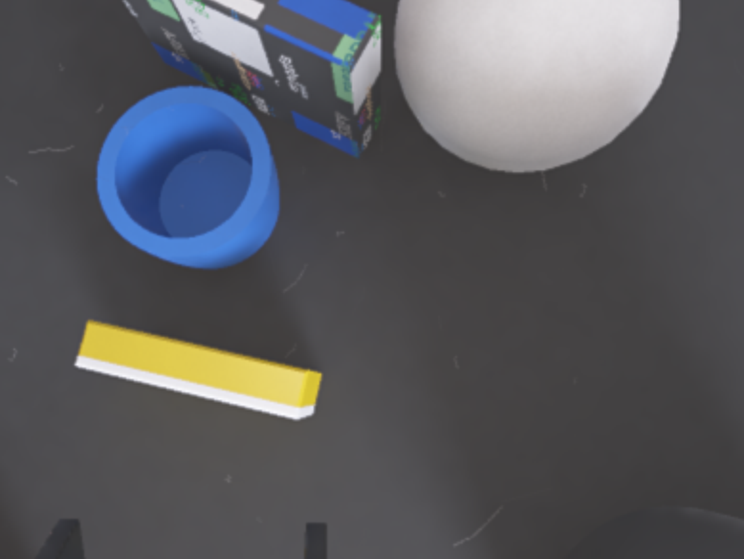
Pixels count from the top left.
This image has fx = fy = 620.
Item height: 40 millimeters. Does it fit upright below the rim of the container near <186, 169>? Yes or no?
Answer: no
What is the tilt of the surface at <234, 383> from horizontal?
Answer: about 0°
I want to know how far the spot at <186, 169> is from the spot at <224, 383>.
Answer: about 76 millimeters
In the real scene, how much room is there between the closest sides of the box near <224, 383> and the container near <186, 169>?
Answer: about 20 millimeters
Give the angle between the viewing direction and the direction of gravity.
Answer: about 10°
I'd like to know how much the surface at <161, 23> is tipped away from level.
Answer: about 90°
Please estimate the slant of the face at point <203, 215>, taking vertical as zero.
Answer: about 90°
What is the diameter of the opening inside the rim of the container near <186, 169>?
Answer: about 37 millimeters
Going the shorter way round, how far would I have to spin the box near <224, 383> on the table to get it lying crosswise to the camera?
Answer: about 12°
